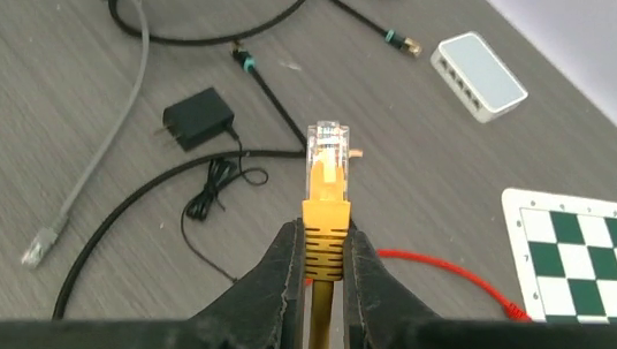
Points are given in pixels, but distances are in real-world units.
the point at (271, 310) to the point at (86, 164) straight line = 14.4 inches
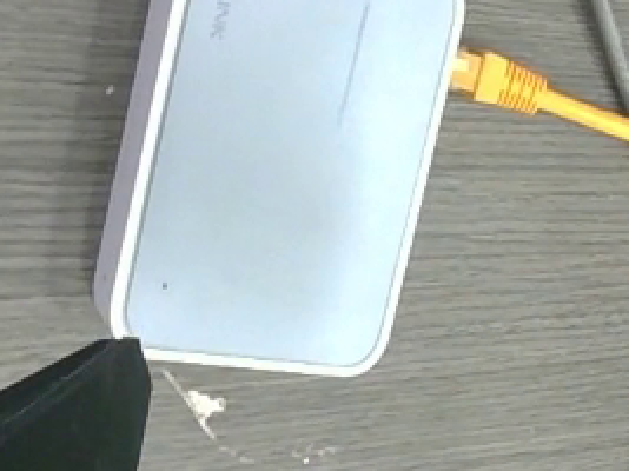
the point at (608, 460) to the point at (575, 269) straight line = 2.7 inches
